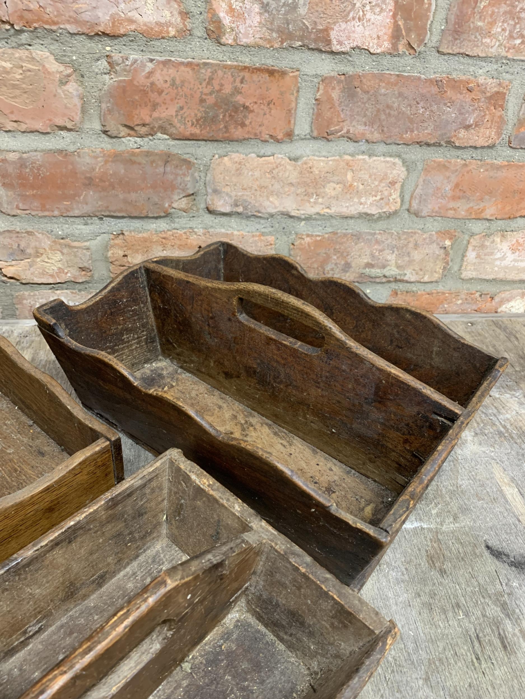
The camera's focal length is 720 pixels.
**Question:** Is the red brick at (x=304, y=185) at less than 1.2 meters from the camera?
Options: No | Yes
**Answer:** Yes

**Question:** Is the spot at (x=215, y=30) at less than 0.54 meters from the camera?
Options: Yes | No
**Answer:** No

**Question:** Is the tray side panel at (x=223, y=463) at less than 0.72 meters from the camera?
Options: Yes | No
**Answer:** Yes

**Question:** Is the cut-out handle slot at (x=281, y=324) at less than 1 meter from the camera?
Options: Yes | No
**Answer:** Yes

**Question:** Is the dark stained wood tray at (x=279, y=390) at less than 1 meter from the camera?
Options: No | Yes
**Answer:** Yes

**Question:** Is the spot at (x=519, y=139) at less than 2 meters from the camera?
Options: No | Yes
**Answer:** Yes

